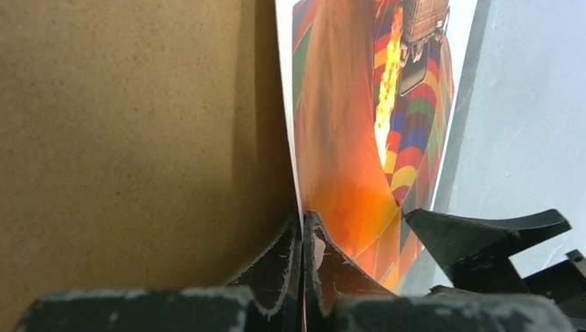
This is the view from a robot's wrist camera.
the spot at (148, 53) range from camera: 3 inches
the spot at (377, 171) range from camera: 9 inches
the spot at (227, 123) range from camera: 4 inches
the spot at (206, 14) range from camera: 3 inches
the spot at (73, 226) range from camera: 3 inches
